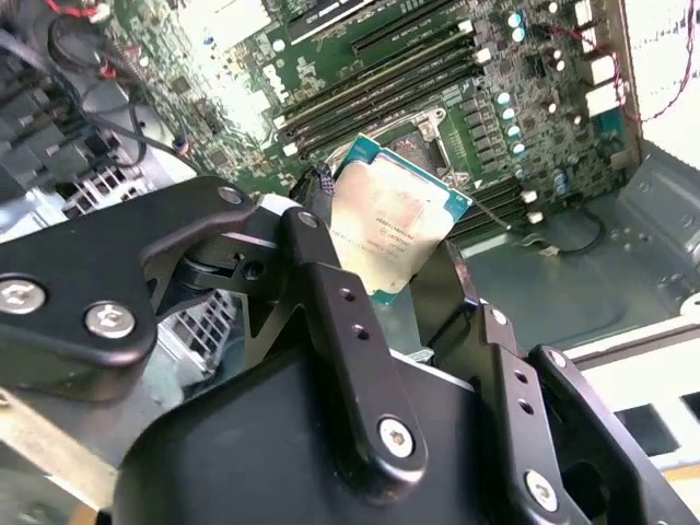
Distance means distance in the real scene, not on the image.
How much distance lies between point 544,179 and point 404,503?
13.19 inches

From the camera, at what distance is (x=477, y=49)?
288mm

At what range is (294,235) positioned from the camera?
106mm

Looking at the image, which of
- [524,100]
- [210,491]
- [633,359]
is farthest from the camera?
[524,100]

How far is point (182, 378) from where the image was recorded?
0.369 m

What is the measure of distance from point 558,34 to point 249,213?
11.00 inches

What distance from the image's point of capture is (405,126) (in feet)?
1.070

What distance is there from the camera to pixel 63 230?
0.073 meters

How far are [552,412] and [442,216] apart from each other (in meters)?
0.071

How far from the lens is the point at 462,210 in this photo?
0.493ft

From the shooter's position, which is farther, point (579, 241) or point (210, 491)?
point (579, 241)

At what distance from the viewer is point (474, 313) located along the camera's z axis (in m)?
0.128

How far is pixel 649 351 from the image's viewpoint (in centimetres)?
23.9

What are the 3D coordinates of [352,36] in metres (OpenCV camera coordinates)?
(0.003, -0.152, 0.295)

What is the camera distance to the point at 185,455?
0.177 ft

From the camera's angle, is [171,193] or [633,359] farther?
[633,359]

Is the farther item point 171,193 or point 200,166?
point 200,166

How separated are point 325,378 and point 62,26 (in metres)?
0.338

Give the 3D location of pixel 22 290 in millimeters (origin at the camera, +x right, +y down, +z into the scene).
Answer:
(-46, 4, 61)

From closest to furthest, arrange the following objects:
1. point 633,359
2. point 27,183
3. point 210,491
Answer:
point 210,491 < point 633,359 < point 27,183

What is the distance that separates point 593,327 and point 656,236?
7.0cm

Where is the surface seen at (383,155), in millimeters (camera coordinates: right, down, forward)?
(11, -34, 141)

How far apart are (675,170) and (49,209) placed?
1.309 feet
